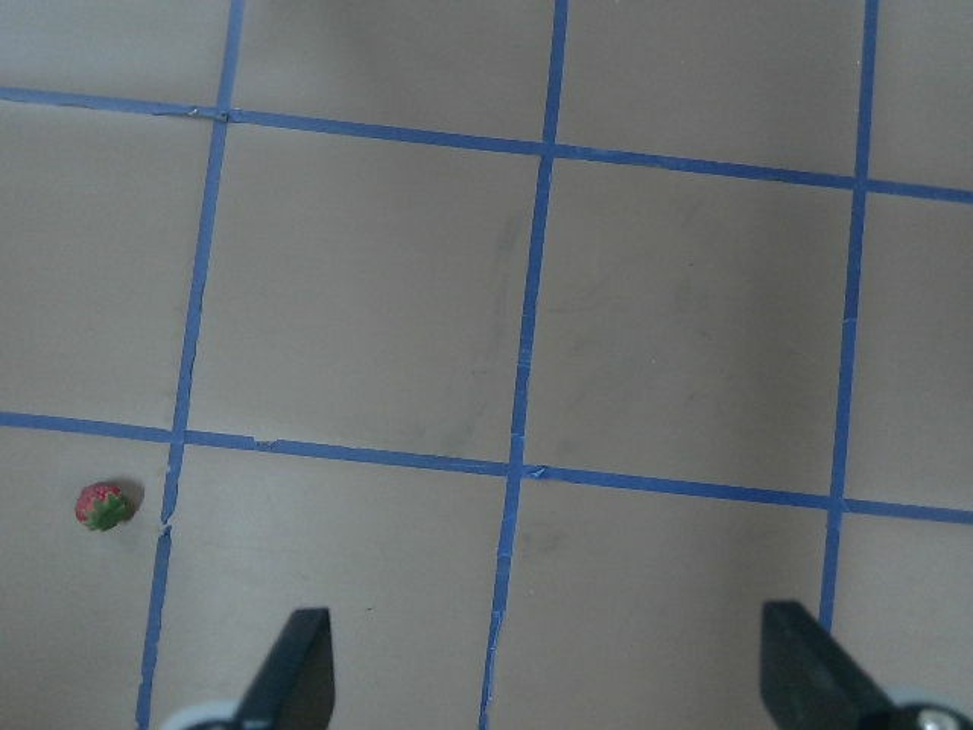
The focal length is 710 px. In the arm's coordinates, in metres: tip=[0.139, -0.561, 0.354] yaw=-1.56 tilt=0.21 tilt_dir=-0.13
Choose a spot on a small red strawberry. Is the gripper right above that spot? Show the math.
Small red strawberry: pixel (102, 505)
Going straight down, the gripper lands at: (498, 499)
Offset right in the image ≈ -0.269 m
Offset up in the image ≈ 0.004 m
Image right, in the arm's axes = (cos(yaw), sin(yaw)) = (cos(-1.56), sin(-1.56)) = (0.011, -1.000)
Image up, in the arm's axes = (-sin(yaw), cos(yaw)) = (1.000, 0.011)
Move = offset right × image right + offset up × image up = -0.269 × (0.011, -1.000) + 0.004 × (1.000, 0.011) = (0.001, 0.269) m
Target = tip + move = (0.139, -0.561) + (0.001, 0.269) = (0.140, -0.292) m
Distance to move = √(0.001² + 0.269²) = 0.269 m
Lined up (within 0.02 m)? 0.269 ≥ 0.02, so no
